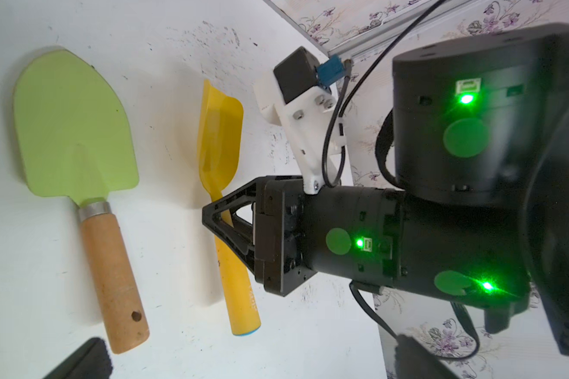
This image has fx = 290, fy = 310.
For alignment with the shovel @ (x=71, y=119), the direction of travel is left.
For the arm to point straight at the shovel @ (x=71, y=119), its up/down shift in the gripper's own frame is 3.8 cm up.
